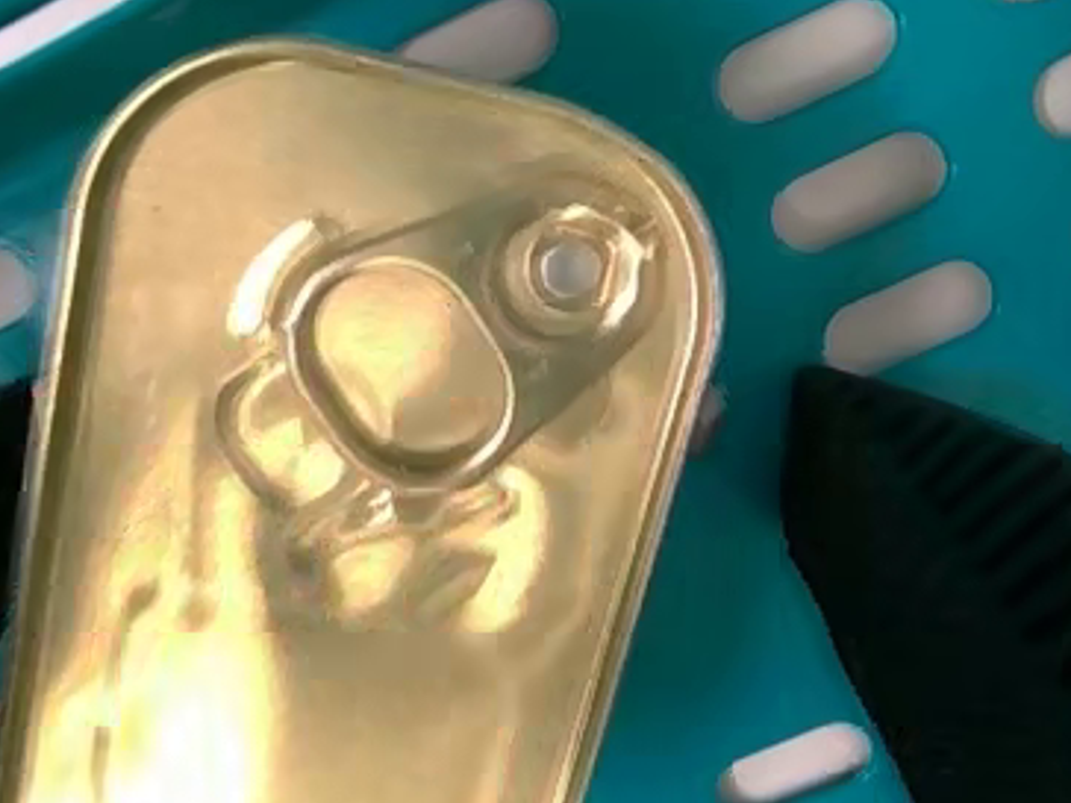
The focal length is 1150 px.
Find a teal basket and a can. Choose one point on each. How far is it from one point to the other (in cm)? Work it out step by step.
Teal basket: at (1016, 7), depth ≈ 13.6 cm
Can: at (389, 316), depth ≈ 10.3 cm
Offset in the image plane ≈ 8.1 cm
Depth offset = 13.6 − 10.3 = 3.3 cm
Distance = √(offset in the image plane² + depth offset²) = √(8.1² + 3.3²) = 8.7 cm
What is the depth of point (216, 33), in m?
0.137
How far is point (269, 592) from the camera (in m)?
0.107
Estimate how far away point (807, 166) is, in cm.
14.1
